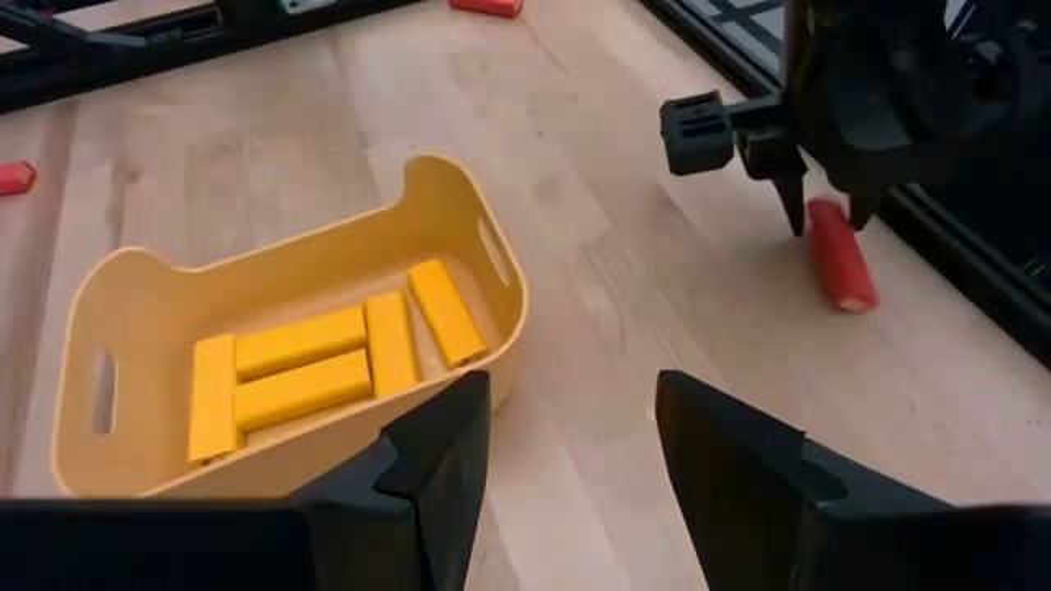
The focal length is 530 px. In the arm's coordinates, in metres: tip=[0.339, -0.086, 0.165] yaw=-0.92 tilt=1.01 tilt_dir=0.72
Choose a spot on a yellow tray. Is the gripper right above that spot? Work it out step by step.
Yellow tray: at (151, 306)
Going straight down, the gripper lands at: (593, 557)
Error right in the picture ≈ -0.225 m
Error up in the picture ≈ 0.115 m
Picture right, in the arm's axes = (cos(yaw), sin(yaw)) = (cos(-0.92), sin(-0.92)) = (0.606, -0.796)
Picture up, in the arm's axes = (-sin(yaw), cos(yaw)) = (0.796, 0.606)
Move = error right * picture right + error up * picture up = -0.225 * (0.606, -0.796) + 0.115 * (0.796, 0.606) = (-0.045, 0.249) m
Target = tip + move = (0.339, -0.086) + (-0.045, 0.249) = (0.294, 0.163) m
Length of the move = sqrt((-0.045)^2 + 0.249^2) = 0.253 m
Lined up (within 0.02 m)? 0.253 >= 0.02, so no
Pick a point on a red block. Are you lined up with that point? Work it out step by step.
Red block: at (851, 294)
Going straight down, the gripper lands at: (593, 557)
Error right in the picture ≈ 0.154 m
Error up in the picture ≈ 0.128 m
Picture right, in the arm's axes = (cos(yaw), sin(yaw)) = (cos(-0.92), sin(-0.92)) = (0.606, -0.796)
Picture up, in the arm's axes = (-sin(yaw), cos(yaw)) = (0.796, 0.606)
Move = error right * picture right + error up * picture up = 0.154 * (0.606, -0.796) + 0.128 * (0.796, 0.606) = (0.195, -0.045) m
Target = tip + move = (0.339, -0.086) + (0.195, -0.045) = (0.534, -0.131) m
Length of the move = sqrt(0.195^2 + (-0.045)^2) = 0.200 m
Lined up (within 0.02 m)? 0.200 >= 0.02, so no
